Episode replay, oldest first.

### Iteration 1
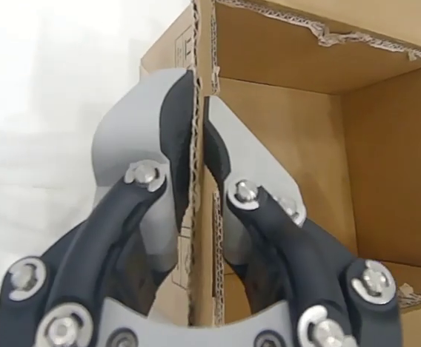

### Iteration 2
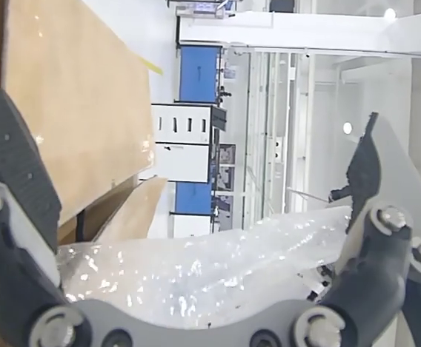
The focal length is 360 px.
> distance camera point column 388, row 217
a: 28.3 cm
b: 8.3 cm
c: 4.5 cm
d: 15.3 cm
b: 8.3 cm
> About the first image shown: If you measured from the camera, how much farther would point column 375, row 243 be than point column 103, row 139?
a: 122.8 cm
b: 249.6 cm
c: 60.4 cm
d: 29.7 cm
d: 29.7 cm
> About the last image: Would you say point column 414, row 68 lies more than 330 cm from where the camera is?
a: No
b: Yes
b: Yes
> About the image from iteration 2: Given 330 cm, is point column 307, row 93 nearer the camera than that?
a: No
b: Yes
a: No
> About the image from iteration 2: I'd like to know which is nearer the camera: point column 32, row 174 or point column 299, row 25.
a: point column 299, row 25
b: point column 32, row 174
b: point column 32, row 174
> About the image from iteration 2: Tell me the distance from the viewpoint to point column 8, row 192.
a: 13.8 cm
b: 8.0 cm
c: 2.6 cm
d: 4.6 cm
b: 8.0 cm
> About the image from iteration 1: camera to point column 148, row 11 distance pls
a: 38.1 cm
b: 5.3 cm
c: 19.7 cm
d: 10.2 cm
a: 38.1 cm
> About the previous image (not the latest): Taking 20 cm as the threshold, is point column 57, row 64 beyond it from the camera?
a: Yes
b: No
a: Yes
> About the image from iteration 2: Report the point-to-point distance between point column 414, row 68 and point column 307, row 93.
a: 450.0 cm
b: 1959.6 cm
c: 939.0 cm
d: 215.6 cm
d: 215.6 cm
